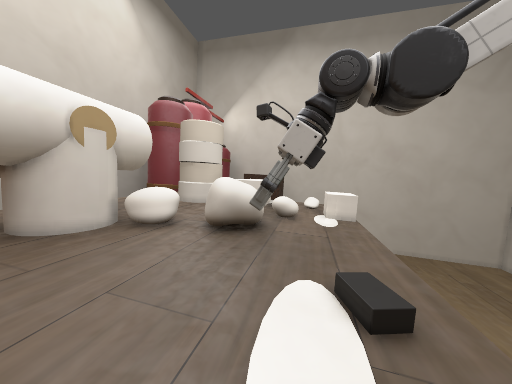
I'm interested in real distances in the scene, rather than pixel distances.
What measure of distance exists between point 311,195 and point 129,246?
253.7 cm

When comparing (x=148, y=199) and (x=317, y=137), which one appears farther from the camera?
(x=148, y=199)

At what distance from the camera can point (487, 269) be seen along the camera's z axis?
86.74 inches

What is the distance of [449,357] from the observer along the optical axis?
213 mm

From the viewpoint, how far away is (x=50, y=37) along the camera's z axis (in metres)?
1.379

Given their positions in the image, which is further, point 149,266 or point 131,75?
point 131,75

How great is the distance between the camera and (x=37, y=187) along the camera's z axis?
495mm

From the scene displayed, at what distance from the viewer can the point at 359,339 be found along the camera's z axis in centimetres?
22.6

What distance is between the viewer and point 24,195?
1.611ft

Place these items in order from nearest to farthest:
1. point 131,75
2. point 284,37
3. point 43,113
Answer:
point 43,113
point 131,75
point 284,37

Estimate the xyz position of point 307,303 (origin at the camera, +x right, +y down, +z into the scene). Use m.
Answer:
(0.077, 0.166, 0.286)

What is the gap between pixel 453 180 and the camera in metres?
2.300

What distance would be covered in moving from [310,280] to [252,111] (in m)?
2.895

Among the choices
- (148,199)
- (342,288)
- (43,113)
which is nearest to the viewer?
(342,288)

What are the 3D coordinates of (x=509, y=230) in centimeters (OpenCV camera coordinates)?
(288.1, 43.8, 217.8)

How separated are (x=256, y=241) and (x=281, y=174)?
0.288 m

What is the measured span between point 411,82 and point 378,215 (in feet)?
8.925

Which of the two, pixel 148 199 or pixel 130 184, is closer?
pixel 148 199

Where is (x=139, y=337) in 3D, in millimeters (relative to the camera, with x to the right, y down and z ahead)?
(-132, 165, 218)

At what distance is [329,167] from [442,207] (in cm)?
140.6

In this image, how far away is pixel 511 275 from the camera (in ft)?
6.836

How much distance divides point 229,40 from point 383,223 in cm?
344.5

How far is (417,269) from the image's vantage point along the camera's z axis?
210.8cm
